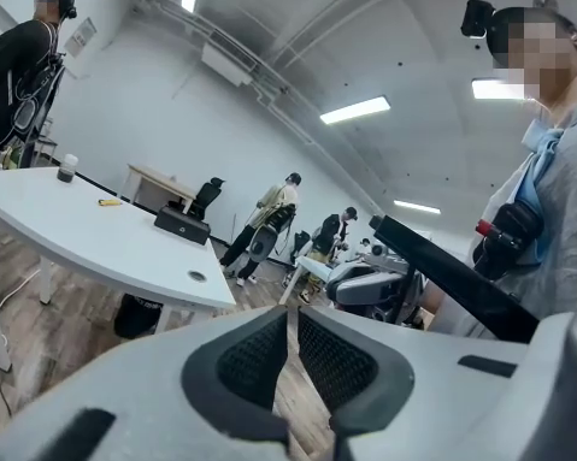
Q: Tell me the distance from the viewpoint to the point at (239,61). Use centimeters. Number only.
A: 207.3
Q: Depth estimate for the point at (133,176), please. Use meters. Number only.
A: 2.424
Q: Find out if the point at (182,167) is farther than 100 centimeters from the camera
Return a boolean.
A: True
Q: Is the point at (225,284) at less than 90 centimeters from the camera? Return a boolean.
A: True
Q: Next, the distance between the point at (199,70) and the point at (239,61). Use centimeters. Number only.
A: 92.8
